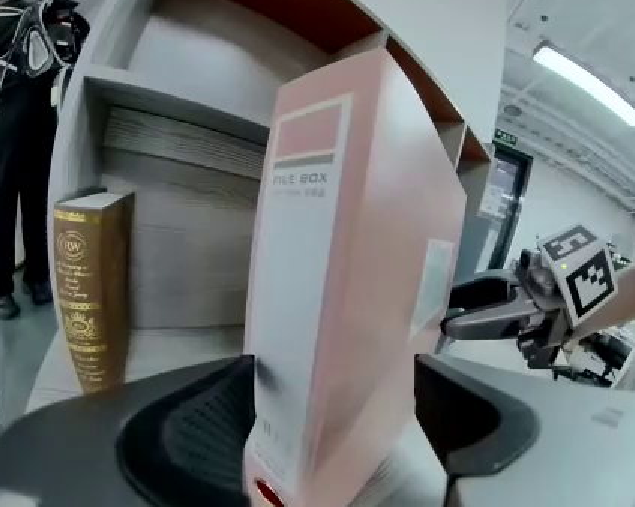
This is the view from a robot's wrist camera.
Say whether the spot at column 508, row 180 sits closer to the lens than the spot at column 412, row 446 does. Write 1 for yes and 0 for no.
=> 0
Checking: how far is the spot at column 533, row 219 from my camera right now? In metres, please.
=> 2.76m
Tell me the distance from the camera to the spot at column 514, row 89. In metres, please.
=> 1.55m
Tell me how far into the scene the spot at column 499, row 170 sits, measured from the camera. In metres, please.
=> 2.82m
